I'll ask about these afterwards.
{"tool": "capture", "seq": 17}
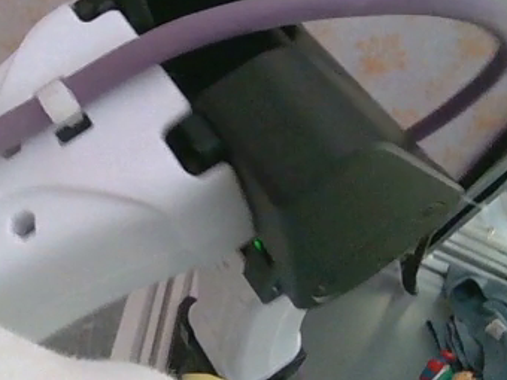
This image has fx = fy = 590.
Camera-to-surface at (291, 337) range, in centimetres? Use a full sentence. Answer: In camera coordinates, the surface at (291, 337) has a depth of 31.8 cm.
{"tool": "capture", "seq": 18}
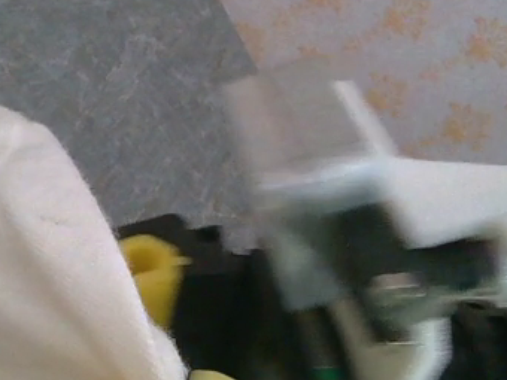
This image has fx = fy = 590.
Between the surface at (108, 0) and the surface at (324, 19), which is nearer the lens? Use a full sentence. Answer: Between the surface at (324, 19) and the surface at (108, 0), the one more in the foreground is the surface at (108, 0).
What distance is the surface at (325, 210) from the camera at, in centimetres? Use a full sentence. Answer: Relative to the camera, the surface at (325, 210) sits at a depth of 10.7 cm.
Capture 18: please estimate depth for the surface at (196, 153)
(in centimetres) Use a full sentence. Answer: The surface at (196, 153) sits 55.7 cm from the camera.
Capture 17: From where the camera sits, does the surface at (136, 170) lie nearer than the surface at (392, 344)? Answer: Yep
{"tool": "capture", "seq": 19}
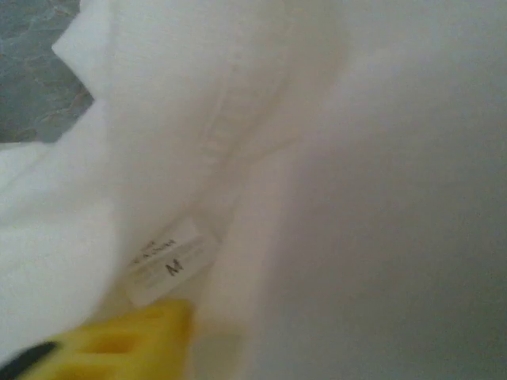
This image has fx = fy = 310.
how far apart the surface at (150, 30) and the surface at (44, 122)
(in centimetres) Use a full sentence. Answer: The real-world distance between the surface at (150, 30) and the surface at (44, 122) is approximately 6.2 cm.
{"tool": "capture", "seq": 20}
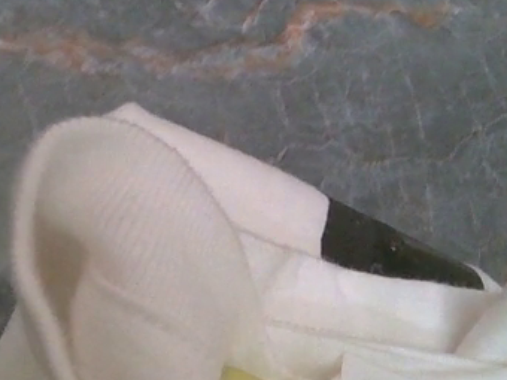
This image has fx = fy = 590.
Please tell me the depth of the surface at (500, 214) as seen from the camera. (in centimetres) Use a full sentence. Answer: The surface at (500, 214) is at a depth of 21.5 cm.
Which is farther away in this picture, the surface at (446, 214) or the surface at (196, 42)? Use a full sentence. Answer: Between the surface at (446, 214) and the surface at (196, 42), the greater distance from the camera belongs to the surface at (446, 214).
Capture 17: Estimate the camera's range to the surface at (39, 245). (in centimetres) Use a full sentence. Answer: The surface at (39, 245) sits 11.7 cm from the camera.
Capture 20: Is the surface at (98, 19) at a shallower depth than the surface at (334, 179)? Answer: Yep
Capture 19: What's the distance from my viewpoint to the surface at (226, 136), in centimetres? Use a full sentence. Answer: The distance between the camera and the surface at (226, 136) comes out to 13.9 cm.
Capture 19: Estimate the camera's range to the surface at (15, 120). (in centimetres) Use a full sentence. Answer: The distance between the lens and the surface at (15, 120) is 13.4 cm.
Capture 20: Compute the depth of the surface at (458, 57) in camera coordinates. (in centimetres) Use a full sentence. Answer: Relative to the camera, the surface at (458, 57) sits at a depth of 22.4 cm.
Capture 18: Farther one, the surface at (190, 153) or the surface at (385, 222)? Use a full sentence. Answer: Between the surface at (385, 222) and the surface at (190, 153), the one that lies farther from the camera is the surface at (190, 153).
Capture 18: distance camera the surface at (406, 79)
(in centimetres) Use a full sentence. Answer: The photo places the surface at (406, 79) at a depth of 69.6 cm.
